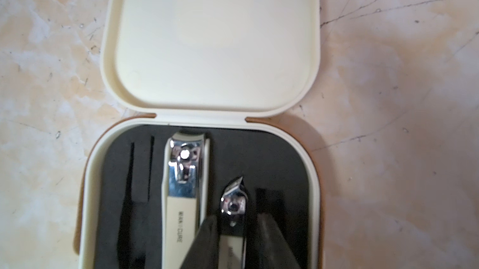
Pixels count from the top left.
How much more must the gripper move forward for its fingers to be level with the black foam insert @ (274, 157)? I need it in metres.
approx. 0.025 metres

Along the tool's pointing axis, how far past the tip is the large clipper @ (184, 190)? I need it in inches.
approx. 0.6 inches

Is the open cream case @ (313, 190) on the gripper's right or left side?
right

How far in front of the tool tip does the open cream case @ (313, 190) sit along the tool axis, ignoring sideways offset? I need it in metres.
approx. 0.017 metres

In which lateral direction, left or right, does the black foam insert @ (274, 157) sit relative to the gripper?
right

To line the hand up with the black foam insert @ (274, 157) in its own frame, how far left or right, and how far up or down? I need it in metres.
right: 0.020 metres, then up: 0.022 metres

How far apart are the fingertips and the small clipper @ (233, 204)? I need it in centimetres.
approx. 1.3 centimetres

